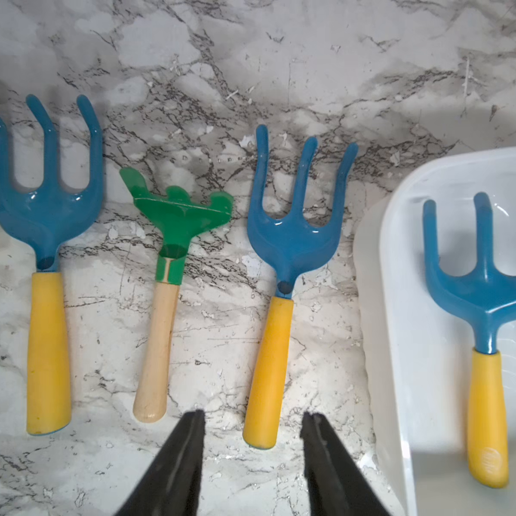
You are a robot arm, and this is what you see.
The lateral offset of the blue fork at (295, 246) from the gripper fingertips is 34 mm to the right.
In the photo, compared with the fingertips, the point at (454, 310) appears higher.
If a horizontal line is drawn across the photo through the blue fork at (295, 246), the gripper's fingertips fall below it.
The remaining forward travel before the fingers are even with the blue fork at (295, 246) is 138 mm.
